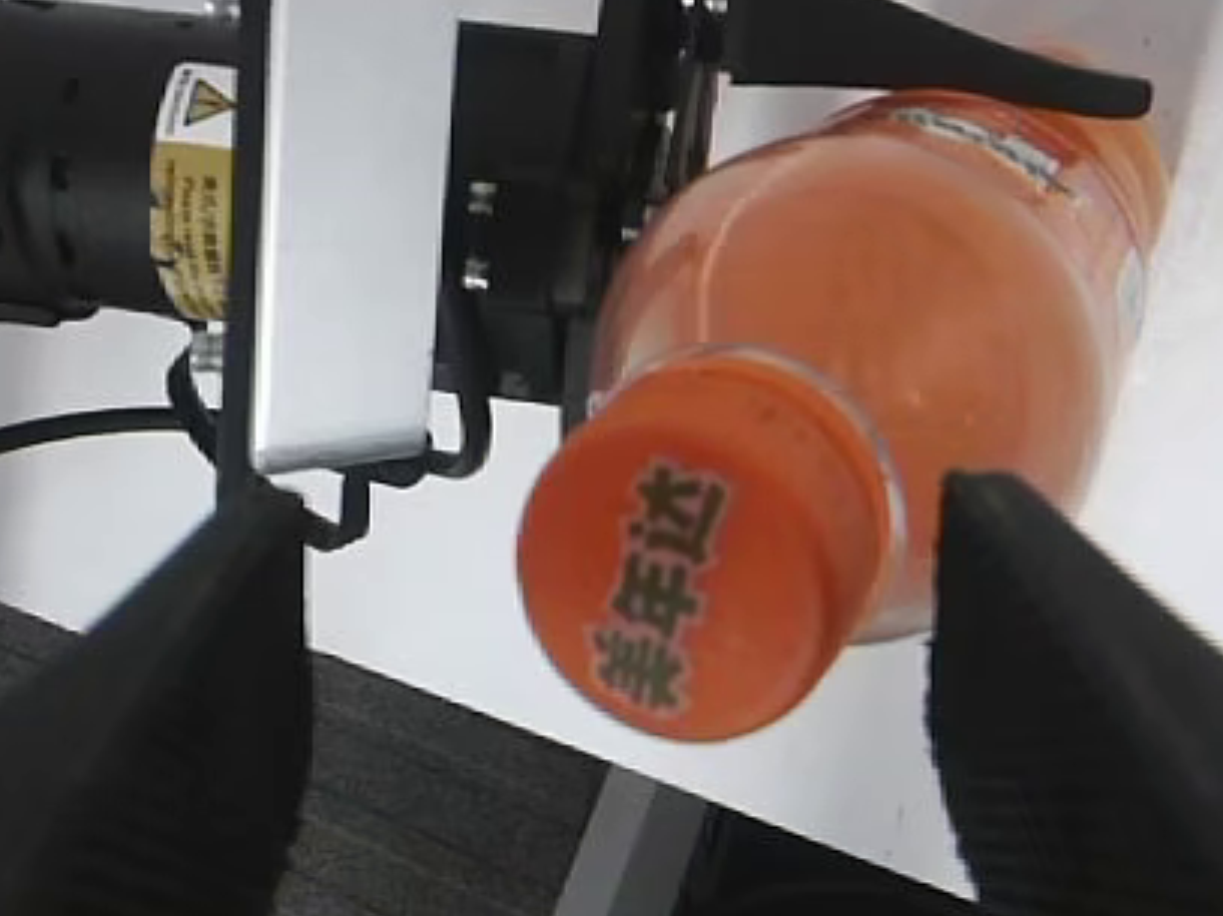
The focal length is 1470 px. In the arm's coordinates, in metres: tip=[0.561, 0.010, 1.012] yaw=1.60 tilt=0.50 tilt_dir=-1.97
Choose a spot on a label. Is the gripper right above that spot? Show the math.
Label: pixel (193, 145)
Spot straight below the gripper: (670, 556)
Gap right in the image ≈ -0.123 m
Gap up in the image ≈ 0.020 m
Image right, in the arm's axes = (cos(yaw), sin(yaw)) = (cos(1.60), sin(1.60)) = (-0.029, 1.000)
Image up, in the arm's axes = (-sin(yaw), cos(yaw)) = (-1.000, -0.029)
Move = gap right · image right + gap up · image up = -0.123 · (-0.029, 1.000) + 0.020 · (-1.000, -0.029) = (-0.016, -0.124) m
Goal = tip + move = (0.561, 0.010) + (-0.016, -0.124) = (0.545, -0.114) m
Distance to move = √((-0.016)² + (-0.124)²) = 0.125 m
Lined up (within 0.02 m)? 0.125 ≥ 0.02, so no
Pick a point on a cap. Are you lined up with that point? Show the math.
Cap: pixel (707, 539)
Spot straight below the gripper: (670, 556)
Gap right in the image ≈ 0.003 m
Gap up in the image ≈ 0.002 m
Image right, in the arm's axes = (cos(yaw), sin(yaw)) = (cos(1.60), sin(1.60)) = (-0.029, 1.000)
Image up, in the arm's axes = (-sin(yaw), cos(yaw)) = (-1.000, -0.029)
Move = gap right · image right + gap up · image up = 0.003 · (-0.029, 1.000) + 0.002 · (-1.000, -0.029) = (-0.002, 0.003) m
Goal = tip + move = (0.561, 0.010) + (-0.002, 0.003) = (0.559, 0.013) m
Distance to move = √((-0.002)² + 0.003²) = 0.004 m
Lined up (within 0.02 m)? 0.004 < 0.02, so yes
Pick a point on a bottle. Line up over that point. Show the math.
Bottle: pixel (893, 298)
Spot straight below the gripper: (670, 556)
Gap right in the image ≈ 0.007 m
Gap up in the image ≈ 0.015 m
Image right, in the arm's axes = (cos(yaw), sin(yaw)) = (cos(1.60), sin(1.60)) = (-0.029, 1.000)
Image up, in the arm's axes = (-sin(yaw), cos(yaw)) = (-1.000, -0.029)
Move = gap right · image right + gap up · image up = 0.007 · (-0.029, 1.000) + 0.015 · (-1.000, -0.029) = (-0.015, 0.007) m
Goal = tip + move = (0.561, 0.010) + (-0.015, 0.007) = (0.546, 0.017) m
Distance to move = √((-0.015)² + 0.007²) = 0.017 m
Lined up already (within 0.02 m)? 0.017 < 0.02, so yes
